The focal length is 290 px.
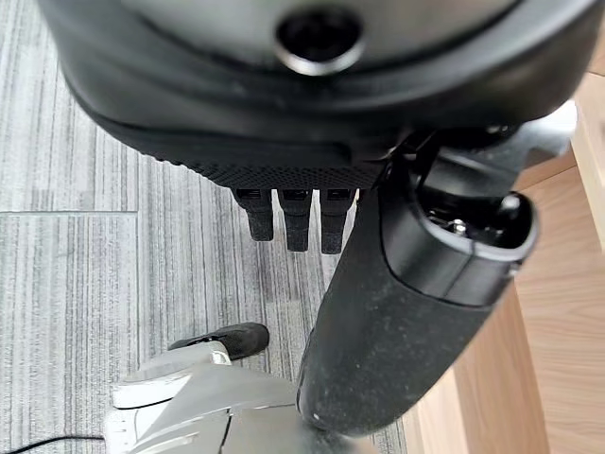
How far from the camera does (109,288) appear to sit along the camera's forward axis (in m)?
0.542

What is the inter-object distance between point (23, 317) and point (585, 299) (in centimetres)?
104.8

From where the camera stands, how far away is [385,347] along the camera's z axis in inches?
3.05

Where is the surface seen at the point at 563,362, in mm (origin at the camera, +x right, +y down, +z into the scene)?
(524, 263, 599)

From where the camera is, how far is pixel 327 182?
8.5 cm

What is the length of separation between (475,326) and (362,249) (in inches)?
1.28

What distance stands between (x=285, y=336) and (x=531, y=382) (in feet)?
1.917

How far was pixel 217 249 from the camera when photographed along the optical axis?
0.613 metres

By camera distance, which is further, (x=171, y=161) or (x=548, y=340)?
(x=548, y=340)

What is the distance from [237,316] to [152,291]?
17.0 centimetres

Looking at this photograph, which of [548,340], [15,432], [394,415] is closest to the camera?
[394,415]

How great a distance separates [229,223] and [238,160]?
0.593m

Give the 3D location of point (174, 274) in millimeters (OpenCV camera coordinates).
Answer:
(-283, 74, 578)

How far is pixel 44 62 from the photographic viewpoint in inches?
23.24

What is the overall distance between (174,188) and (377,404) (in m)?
0.632

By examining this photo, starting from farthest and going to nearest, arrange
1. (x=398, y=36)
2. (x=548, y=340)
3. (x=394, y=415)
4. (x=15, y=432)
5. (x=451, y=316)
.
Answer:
(x=548, y=340) > (x=15, y=432) > (x=394, y=415) > (x=451, y=316) > (x=398, y=36)

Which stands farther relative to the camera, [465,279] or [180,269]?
[180,269]

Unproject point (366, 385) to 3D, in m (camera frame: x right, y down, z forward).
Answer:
(0.016, 0.045, 0.087)

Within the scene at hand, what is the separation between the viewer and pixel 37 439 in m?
0.467

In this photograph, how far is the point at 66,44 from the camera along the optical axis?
44 mm

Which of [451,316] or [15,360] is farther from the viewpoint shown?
[15,360]

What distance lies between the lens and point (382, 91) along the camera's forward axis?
0.046 meters

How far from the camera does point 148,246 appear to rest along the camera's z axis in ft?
1.889
